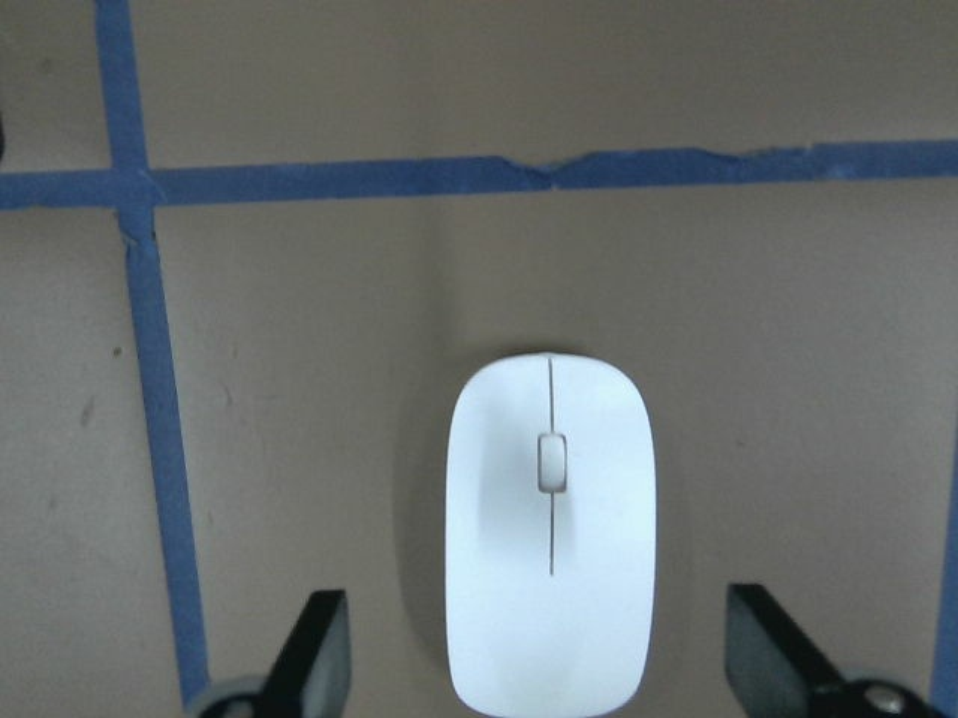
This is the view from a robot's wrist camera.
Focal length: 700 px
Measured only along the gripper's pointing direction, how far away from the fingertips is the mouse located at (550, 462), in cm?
Approximately 3.5cm.
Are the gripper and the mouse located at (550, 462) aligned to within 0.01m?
No.
